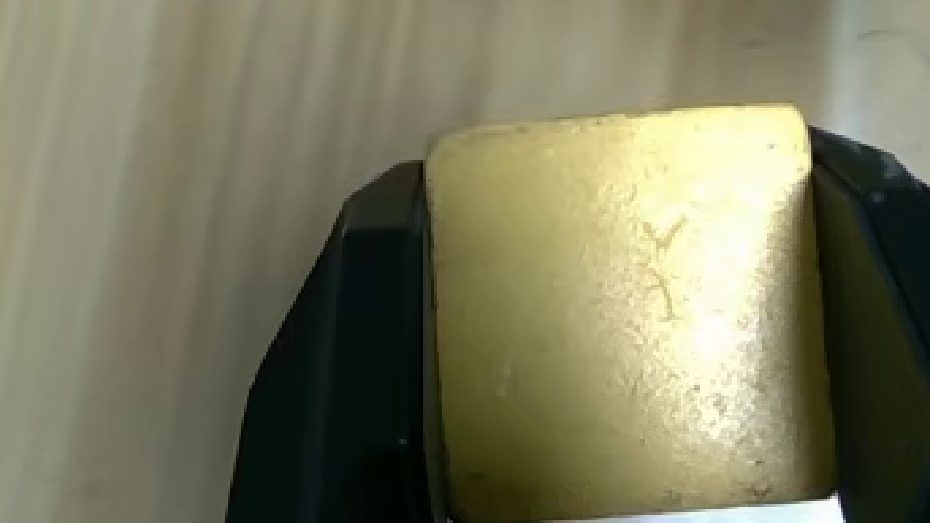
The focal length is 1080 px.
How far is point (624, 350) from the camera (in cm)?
10.5
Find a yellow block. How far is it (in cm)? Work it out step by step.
Pixel: (633, 367)
Endpoints: (613, 119), (643, 510)
Size in pixels = √((643 - 613)² + (510 - 119)²) = 392 px
Actual size ≈ 3.8 cm
Distance from the camera = focal length × actual size / size in pixels = 1080 × 3.8 / 392 = 10.5 cm
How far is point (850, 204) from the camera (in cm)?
9.8
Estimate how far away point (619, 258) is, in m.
0.107
